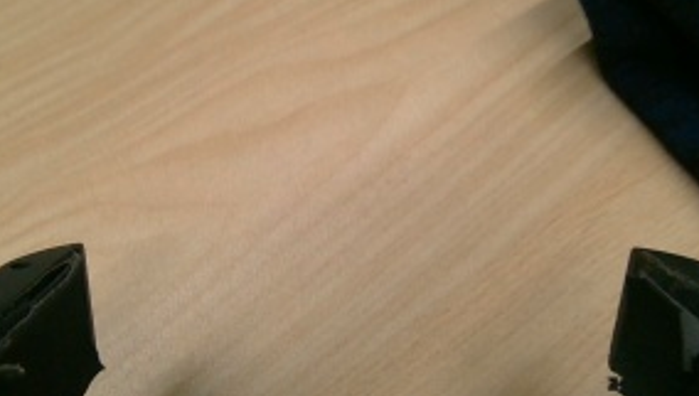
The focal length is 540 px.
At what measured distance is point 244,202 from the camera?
132 millimetres

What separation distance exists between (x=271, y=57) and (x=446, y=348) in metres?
0.093

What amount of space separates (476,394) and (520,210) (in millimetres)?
46

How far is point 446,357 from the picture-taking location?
0.115 meters

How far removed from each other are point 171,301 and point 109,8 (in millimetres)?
101

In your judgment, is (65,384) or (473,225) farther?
(473,225)

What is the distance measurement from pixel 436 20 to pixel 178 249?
0.100 metres

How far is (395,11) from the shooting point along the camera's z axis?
0.165 meters

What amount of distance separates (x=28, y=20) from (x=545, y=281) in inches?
6.56

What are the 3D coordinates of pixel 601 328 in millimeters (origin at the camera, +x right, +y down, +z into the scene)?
(55, 29, 119)

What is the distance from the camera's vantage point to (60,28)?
0.527 ft

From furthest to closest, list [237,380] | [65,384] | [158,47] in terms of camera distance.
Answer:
[158,47], [237,380], [65,384]

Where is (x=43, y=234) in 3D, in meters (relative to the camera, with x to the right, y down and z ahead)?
(-0.076, 0.009, 0.126)

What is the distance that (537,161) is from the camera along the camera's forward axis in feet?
0.459

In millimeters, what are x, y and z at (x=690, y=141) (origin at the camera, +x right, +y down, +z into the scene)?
(82, -13, 137)

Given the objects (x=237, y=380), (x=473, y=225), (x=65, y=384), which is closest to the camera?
(x=65, y=384)

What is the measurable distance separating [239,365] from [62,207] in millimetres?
62

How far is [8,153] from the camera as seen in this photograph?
137 mm

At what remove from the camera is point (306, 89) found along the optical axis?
15.0 centimetres

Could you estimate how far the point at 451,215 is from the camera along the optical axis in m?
0.132

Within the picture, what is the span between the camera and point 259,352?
11.4cm

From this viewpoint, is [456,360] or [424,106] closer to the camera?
[456,360]

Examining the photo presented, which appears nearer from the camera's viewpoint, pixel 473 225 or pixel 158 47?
pixel 473 225
